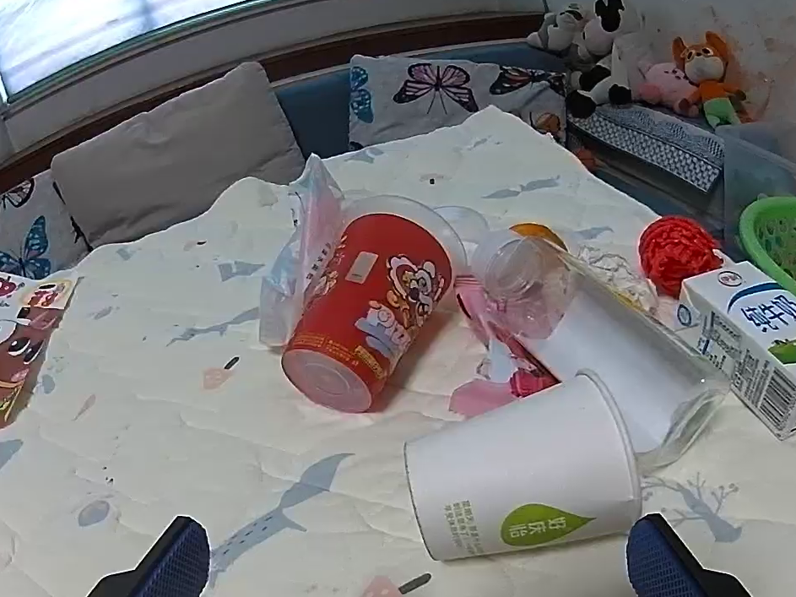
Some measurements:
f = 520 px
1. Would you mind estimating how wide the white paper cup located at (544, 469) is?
0.056 m
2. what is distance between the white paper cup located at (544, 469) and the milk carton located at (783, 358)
0.152 m
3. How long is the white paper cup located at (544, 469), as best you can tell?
0.083 m
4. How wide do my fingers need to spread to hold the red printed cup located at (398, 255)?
0.064 m
